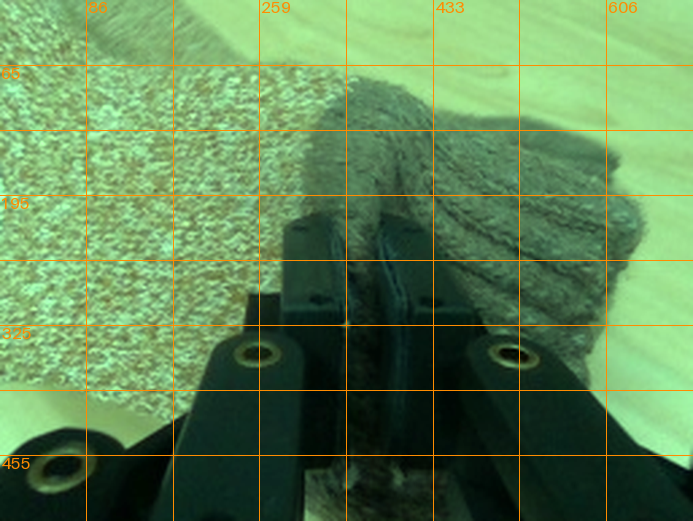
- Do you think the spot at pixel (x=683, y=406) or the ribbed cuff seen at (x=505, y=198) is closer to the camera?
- the ribbed cuff seen at (x=505, y=198)
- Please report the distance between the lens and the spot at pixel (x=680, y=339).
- 21.2 centimeters
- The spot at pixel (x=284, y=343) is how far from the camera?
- 7.5 centimeters
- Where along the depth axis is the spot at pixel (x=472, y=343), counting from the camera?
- 7.7 centimeters
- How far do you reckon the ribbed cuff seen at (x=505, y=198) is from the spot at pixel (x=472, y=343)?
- 5.7 centimeters
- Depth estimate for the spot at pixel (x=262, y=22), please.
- 28.2 centimeters
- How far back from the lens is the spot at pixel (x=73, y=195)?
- 14.3 centimeters
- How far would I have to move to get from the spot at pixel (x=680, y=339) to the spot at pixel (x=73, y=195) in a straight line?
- 20.0 centimeters
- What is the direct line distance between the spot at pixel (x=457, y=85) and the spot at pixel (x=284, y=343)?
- 21.9 centimeters
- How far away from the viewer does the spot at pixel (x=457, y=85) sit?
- 26.6 centimeters
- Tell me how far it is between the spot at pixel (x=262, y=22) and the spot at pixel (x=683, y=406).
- 23.6 centimeters
